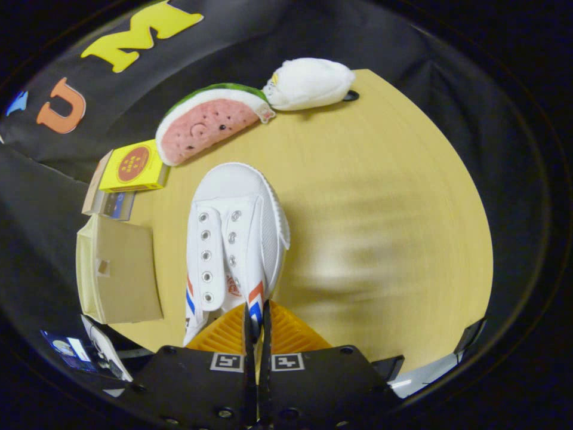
what is distance of the spot at pixel (227, 160) to the camera
Report lengths in cm. Round it.
Answer: Around 39 cm
what is distance of the spot at pixel (158, 104) to the camera
Report lengths in cm. Round it.
Answer: Around 44 cm
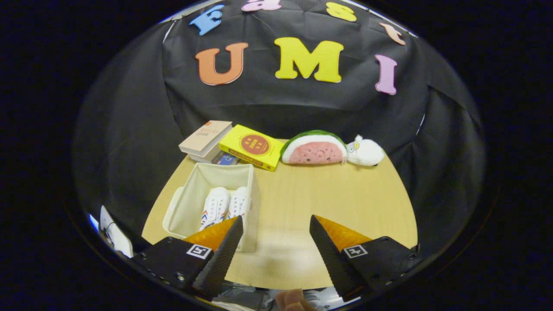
what is distance of the spot at pixel (258, 230) to the camera
Report lengths in cm. Round it.
Answer: Around 36 cm
what is distance of the spot at pixel (370, 153) to the camera
Report lengths in cm. Round it.
Answer: Around 54 cm
